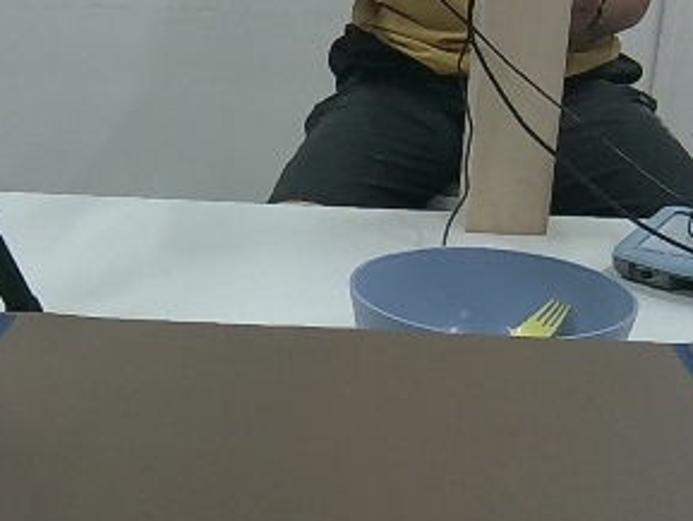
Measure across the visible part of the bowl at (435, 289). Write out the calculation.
Physical size: about 19.6 cm
Opposite edges: (350, 286), (633, 296)
Apparent size = sqrt((633 - 350)^2 + (296 - 286)^2) = 283 px
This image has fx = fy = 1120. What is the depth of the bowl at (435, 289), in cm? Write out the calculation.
Distance from the camera = focal length * physical size / apparent size = 1120 * 19.6 / 283 = 77.6 cm
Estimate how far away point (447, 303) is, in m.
0.838
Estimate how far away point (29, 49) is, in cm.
244.7
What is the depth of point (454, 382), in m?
0.600
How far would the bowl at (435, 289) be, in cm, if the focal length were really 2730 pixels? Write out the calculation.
Distance from the camera = focal length * physical size / apparent size = 2730 * 19.6 / 283 = 189.1 cm
